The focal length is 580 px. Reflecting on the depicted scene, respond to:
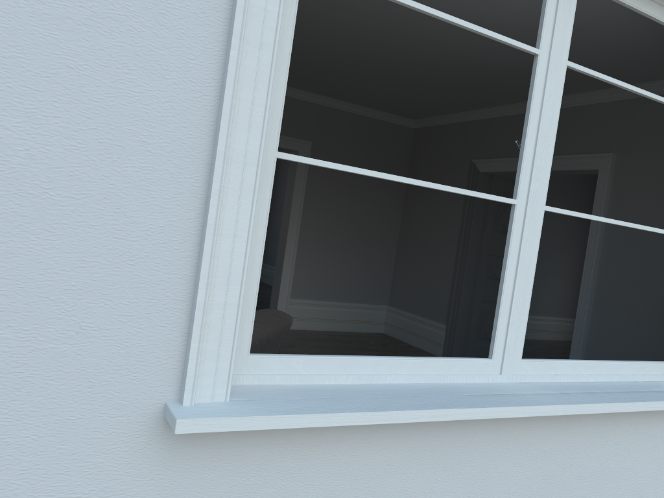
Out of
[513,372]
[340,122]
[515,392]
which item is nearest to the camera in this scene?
[515,392]

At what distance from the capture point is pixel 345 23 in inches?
164

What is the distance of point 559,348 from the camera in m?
8.18

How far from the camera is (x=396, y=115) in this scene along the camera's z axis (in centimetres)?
710

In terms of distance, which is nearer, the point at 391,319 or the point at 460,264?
the point at 460,264

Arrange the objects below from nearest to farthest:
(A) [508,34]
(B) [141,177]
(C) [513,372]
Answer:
(B) [141,177], (C) [513,372], (A) [508,34]

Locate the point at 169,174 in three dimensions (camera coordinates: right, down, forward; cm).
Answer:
(-40, -17, 140)

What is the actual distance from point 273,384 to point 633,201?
394cm

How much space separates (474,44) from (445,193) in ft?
8.53

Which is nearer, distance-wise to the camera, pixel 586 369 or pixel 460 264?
pixel 586 369

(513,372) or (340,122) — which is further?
(340,122)

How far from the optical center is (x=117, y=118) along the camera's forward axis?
4.38 ft

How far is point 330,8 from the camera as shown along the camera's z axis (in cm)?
391

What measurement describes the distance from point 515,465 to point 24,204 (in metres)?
1.80

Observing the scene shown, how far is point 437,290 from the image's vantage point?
6.60 meters

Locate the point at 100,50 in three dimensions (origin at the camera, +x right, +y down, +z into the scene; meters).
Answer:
(-0.52, -0.44, 1.30)

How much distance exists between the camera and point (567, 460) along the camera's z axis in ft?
7.23

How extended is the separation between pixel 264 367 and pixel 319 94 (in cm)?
528

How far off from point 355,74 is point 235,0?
4229 millimetres

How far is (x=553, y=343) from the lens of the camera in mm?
8523

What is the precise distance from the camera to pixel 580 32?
372 centimetres

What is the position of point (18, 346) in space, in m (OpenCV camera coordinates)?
(-0.70, 0.23, 1.28)

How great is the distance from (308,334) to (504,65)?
356cm
